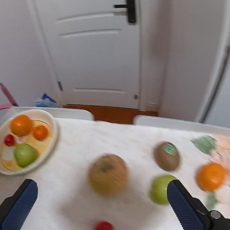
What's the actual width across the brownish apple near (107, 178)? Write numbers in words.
seven centimetres

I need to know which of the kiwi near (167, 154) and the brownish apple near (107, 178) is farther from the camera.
the kiwi

